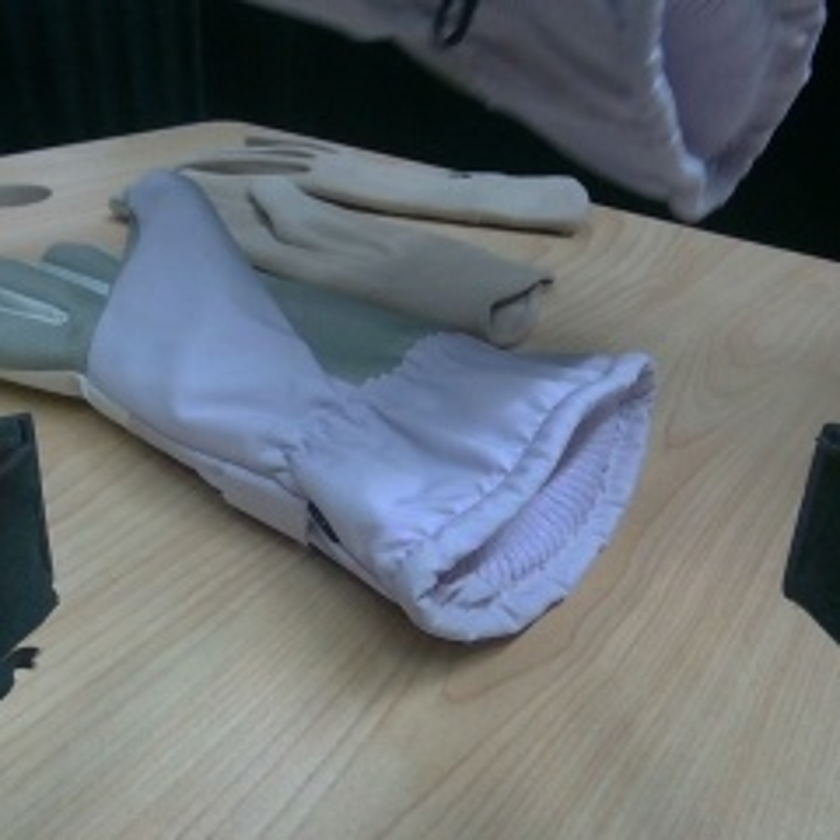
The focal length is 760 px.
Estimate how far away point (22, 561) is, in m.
0.08
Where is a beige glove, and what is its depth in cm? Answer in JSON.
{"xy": [404, 187], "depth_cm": 43.7}
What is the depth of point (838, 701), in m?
0.16
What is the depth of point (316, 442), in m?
0.18
